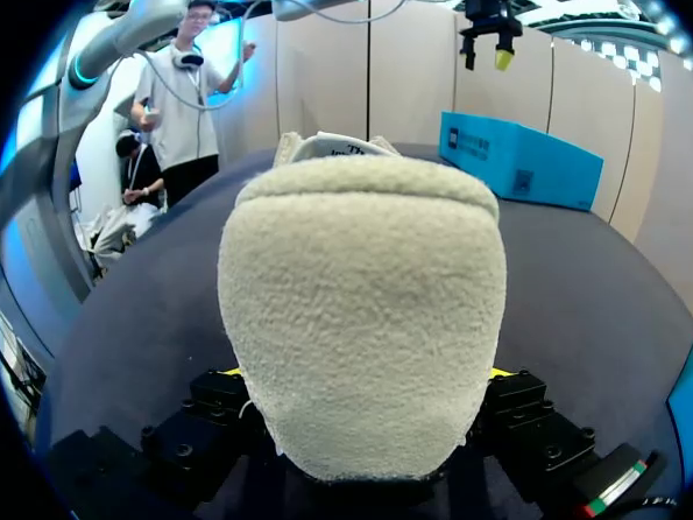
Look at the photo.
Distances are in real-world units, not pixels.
[request] How far would I have to move to get from the point at column 523, row 141 to the point at column 273, row 85 in a straight line? Reply in plain English.
[reply] Straight-line distance, the point at column 523, row 141 to the point at column 273, row 85: 188 cm.
[request] What depth would a depth sensor at the camera report for the point at column 435, row 102? Answer in a sentence.
[reply] Seen from the camera, the point at column 435, row 102 lies at a depth of 143 cm.
[request] The point at column 531, row 349 closer than 6 cm to the lens?
[reply] no
